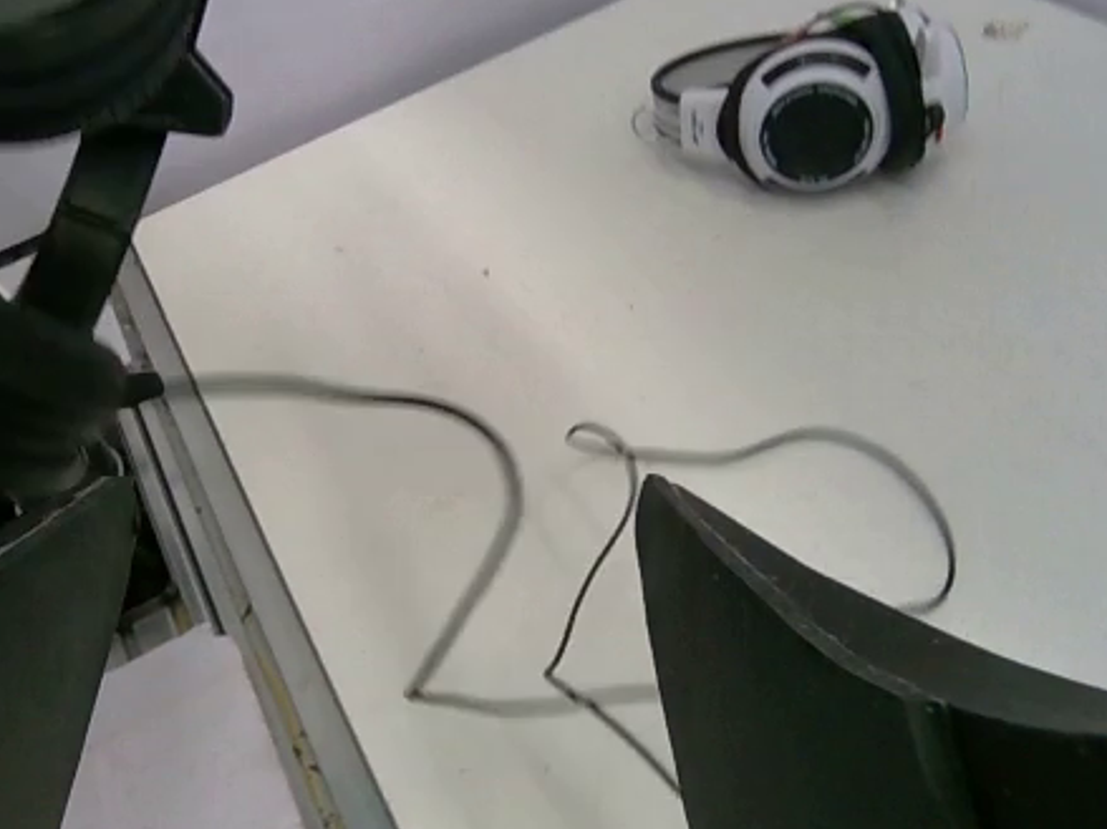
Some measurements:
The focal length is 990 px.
the headphones at (823, 104) width, estimated	99 millimeters.
